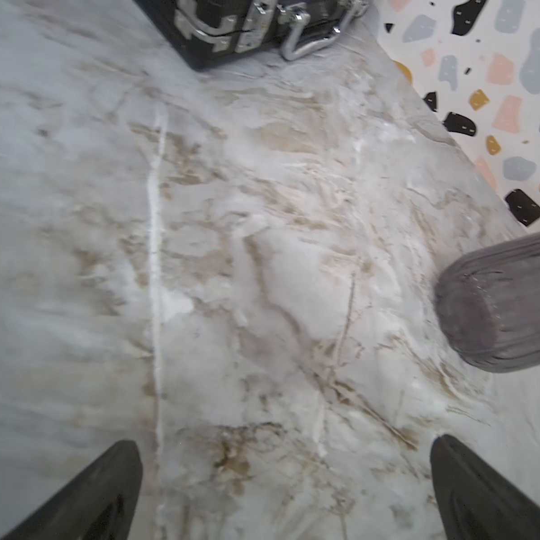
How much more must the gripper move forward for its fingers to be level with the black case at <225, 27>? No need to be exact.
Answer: 194 millimeters
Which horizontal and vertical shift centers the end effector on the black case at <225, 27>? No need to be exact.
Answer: 40 millimeters left, 139 millimeters up
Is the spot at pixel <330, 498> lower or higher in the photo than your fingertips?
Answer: lower
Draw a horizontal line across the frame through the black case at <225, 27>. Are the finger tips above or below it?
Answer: below
